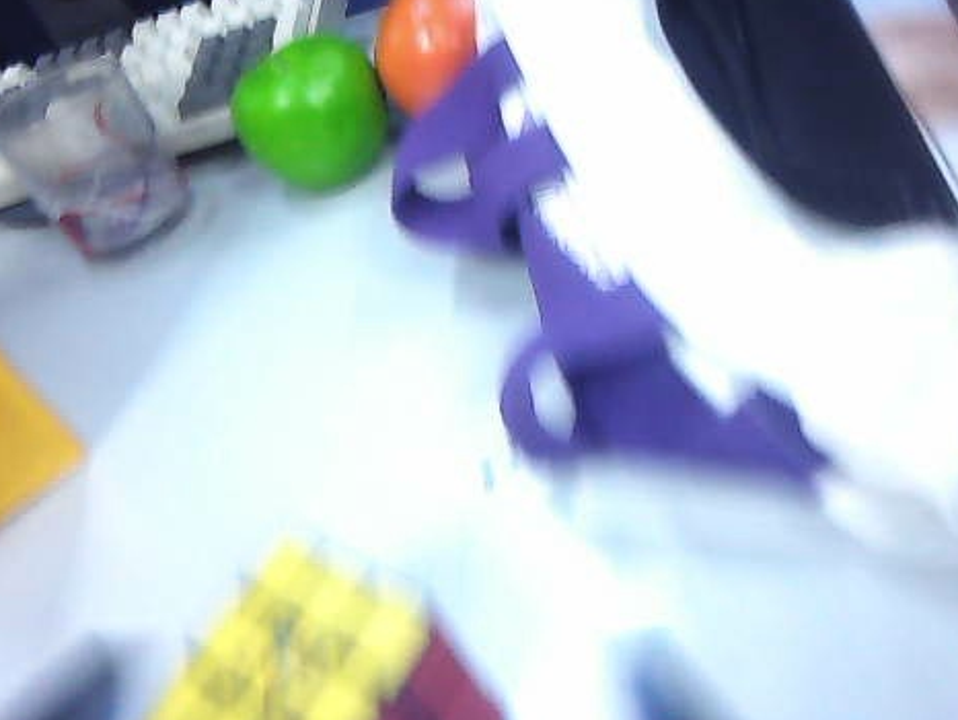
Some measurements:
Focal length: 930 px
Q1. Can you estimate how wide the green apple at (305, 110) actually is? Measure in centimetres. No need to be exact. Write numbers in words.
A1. Eight centimetres.

